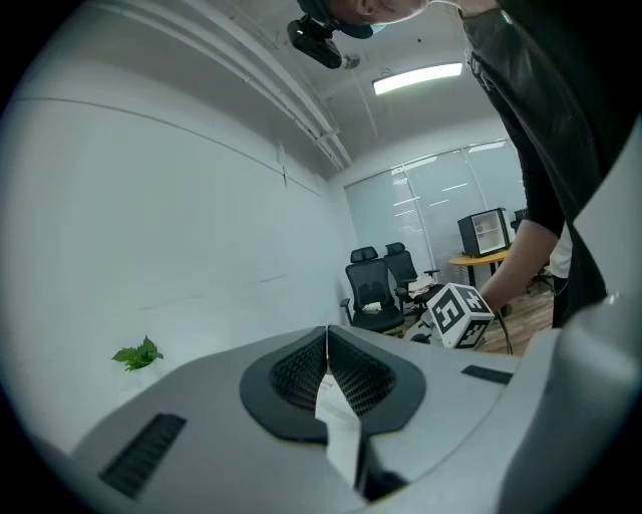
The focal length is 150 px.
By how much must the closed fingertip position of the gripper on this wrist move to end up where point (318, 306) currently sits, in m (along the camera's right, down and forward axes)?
(-0.065, 0.513, 1.471)

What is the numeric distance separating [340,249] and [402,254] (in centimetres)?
102.0

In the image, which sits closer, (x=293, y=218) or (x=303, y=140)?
(x=293, y=218)

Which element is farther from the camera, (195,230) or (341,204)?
(341,204)

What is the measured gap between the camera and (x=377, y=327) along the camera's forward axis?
1260 mm

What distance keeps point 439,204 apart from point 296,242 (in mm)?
2326

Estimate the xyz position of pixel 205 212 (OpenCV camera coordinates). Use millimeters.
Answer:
(-701, -249, 743)

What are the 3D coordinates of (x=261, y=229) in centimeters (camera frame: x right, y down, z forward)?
(-48.9, -19.7, 112.6)

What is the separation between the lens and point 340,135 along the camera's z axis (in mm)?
2581

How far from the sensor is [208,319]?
2.086 feet

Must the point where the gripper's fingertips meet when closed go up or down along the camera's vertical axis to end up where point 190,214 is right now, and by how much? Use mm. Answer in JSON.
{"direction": "up", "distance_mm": 275}

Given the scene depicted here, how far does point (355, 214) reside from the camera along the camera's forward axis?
2.692 metres

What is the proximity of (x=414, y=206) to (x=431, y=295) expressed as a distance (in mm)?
1459

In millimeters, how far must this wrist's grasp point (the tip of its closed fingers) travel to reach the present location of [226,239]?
973

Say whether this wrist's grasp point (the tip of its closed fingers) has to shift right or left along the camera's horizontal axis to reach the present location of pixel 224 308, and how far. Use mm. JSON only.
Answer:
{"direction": "left", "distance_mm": 567}

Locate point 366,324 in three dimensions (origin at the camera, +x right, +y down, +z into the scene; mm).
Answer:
(417, 686, 1365)

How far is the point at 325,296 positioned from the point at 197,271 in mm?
1366

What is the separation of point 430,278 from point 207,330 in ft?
8.031

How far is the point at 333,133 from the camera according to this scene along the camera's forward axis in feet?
5.491

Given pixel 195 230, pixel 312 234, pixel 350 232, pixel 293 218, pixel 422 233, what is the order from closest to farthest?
pixel 195 230 < pixel 293 218 < pixel 312 234 < pixel 422 233 < pixel 350 232

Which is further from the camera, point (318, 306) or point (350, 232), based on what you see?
point (350, 232)

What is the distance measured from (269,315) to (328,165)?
9.606ft

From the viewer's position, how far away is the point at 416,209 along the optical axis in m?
2.218

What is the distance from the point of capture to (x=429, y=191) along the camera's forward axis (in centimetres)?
208.4

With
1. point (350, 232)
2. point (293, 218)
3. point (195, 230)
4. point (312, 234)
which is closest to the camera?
point (195, 230)

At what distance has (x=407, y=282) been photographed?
179.6 cm

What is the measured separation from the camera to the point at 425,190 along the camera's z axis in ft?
6.925
